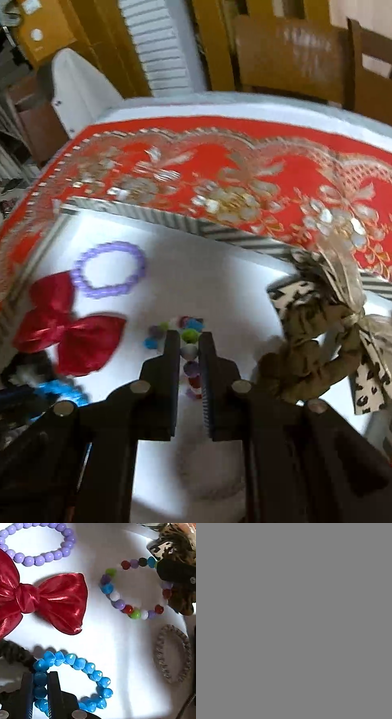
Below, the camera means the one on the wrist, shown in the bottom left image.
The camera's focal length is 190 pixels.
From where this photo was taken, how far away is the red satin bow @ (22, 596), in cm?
13.0 centimeters
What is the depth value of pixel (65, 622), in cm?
14.2 centimeters
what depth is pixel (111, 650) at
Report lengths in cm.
17.0 centimeters
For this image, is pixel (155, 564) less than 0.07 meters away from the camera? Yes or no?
no
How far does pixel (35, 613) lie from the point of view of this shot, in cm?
15.0 centimeters
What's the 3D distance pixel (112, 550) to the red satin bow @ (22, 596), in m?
0.118 meters
